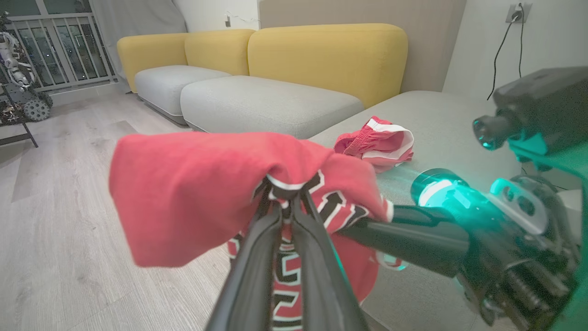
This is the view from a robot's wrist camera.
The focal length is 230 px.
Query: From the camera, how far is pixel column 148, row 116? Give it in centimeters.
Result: Roughly 208.7 cm.
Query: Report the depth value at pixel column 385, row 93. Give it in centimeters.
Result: Roughly 123.9 cm from the viewpoint.
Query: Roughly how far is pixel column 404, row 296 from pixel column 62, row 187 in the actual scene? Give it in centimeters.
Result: Best guess: 160.7 cm.
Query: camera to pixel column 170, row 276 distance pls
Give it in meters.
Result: Depth: 0.699 m.
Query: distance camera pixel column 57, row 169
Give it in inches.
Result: 51.1 in, roughly.
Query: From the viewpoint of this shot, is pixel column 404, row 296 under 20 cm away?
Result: No.
